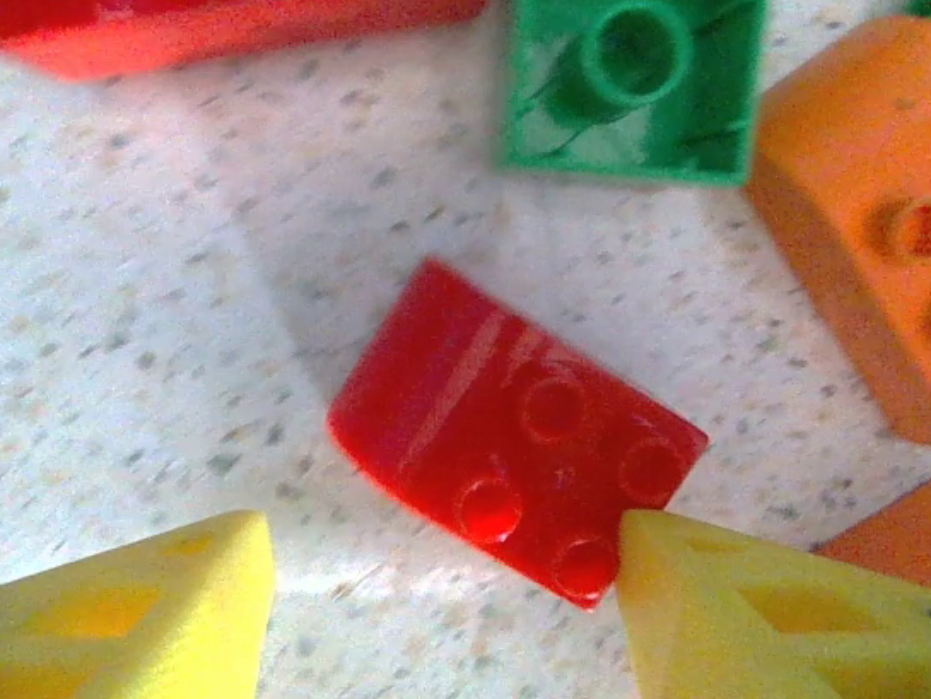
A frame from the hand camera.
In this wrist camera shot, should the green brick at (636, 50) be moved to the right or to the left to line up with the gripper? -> left
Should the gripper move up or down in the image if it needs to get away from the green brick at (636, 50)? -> down
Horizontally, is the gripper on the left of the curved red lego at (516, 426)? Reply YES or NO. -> YES.
